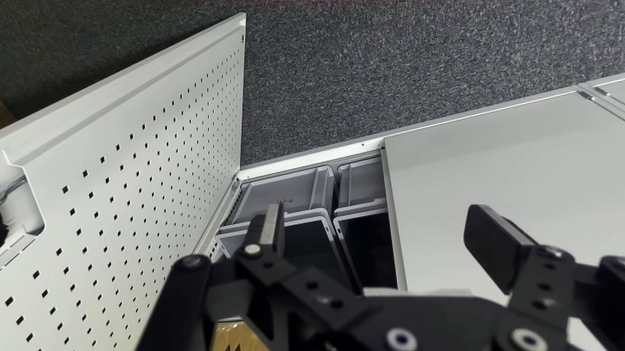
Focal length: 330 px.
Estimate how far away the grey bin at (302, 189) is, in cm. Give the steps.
True size ≈ 36.9 cm
Opposite edges: (241, 199), (334, 189)
Apparent size = sqrt((334 - 241)^2 + (199 - 189)^2) = 94 px
Depth = focal length * true size / apparent size = 330 * 36.9 / 94 = 129.5 cm
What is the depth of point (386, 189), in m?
0.996
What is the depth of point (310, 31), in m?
1.122
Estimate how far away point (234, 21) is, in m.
1.020
